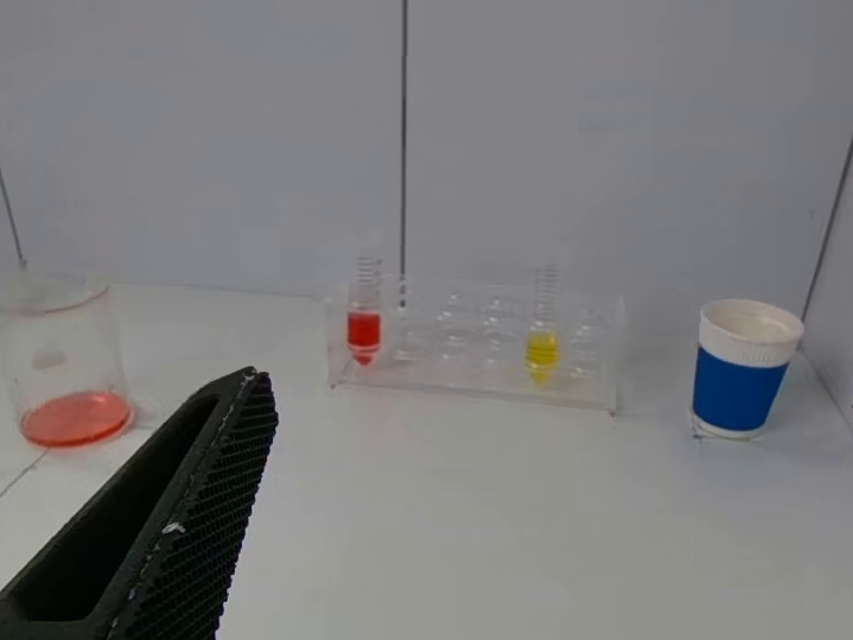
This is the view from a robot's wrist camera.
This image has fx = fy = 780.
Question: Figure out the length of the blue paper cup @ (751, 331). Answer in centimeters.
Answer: 11 centimeters

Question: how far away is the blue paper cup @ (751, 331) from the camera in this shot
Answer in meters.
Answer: 0.60 meters

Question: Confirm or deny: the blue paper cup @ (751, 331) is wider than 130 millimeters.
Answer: Nope

